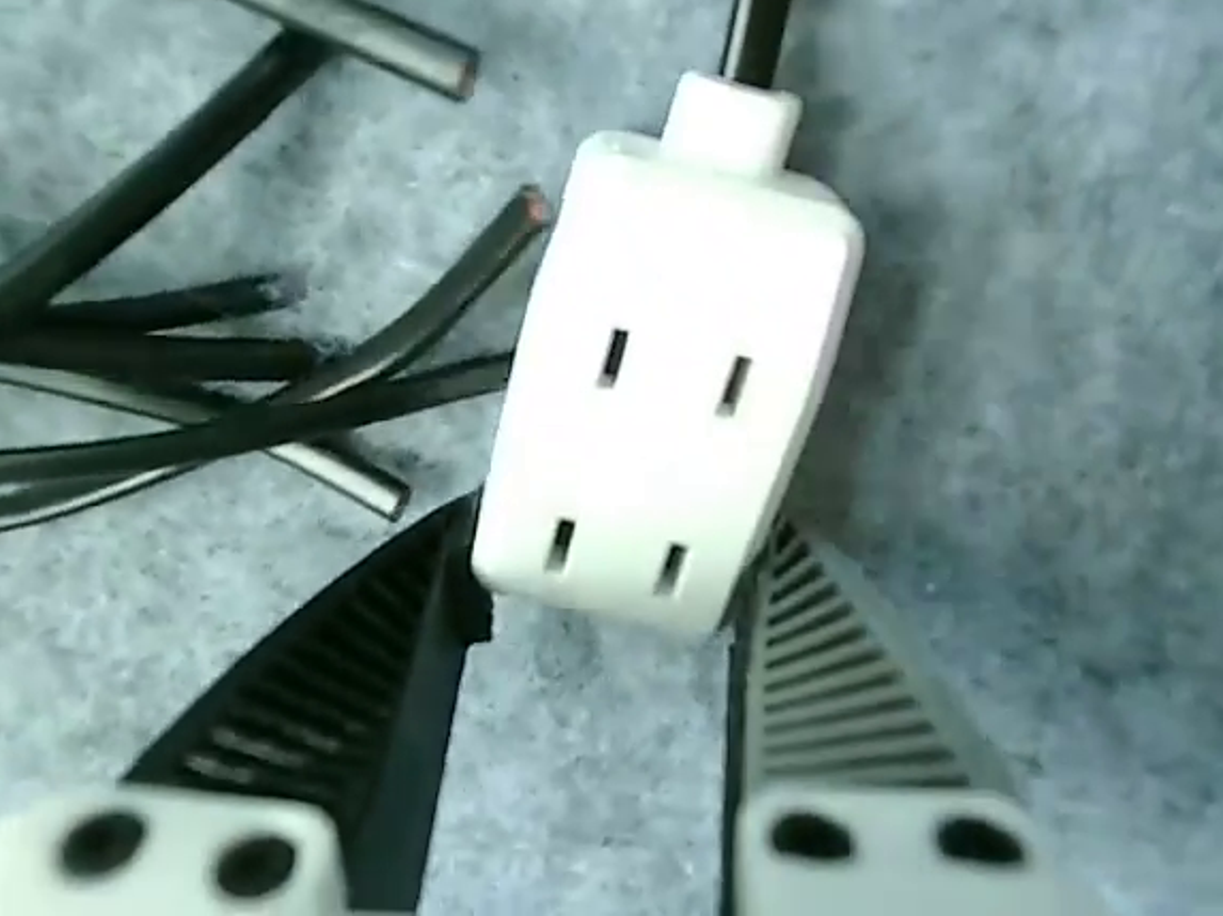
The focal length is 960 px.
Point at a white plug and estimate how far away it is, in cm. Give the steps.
Location: (701, 265)
Opposite edges: (602, 613), (750, 87)
Apparent size = √((750 - 602)² + (613 - 87)²) = 546 px
Actual size ≈ 5.8 cm
Depth = focal length × actual size / apparent size = 960 × 5.8 / 546 = 10.2 cm
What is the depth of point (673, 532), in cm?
10.3
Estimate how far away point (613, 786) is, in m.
0.15
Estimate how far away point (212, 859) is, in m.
0.07
